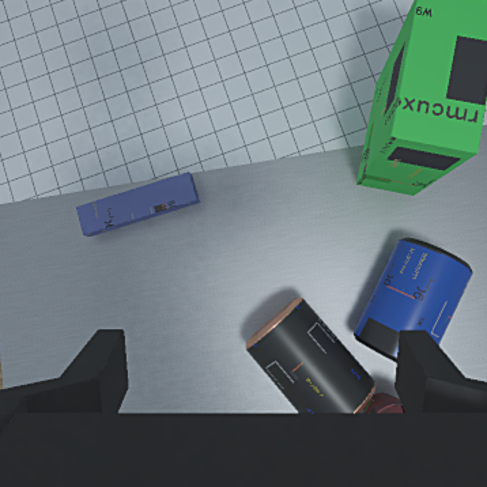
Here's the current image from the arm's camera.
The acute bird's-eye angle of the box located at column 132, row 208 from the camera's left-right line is 17°.
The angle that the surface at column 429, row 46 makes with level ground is 0°.
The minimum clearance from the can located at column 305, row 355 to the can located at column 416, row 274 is 1 cm.
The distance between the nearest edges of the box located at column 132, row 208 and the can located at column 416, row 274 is 20 cm.
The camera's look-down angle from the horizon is 83°.
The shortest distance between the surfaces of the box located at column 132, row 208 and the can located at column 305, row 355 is 14 cm.
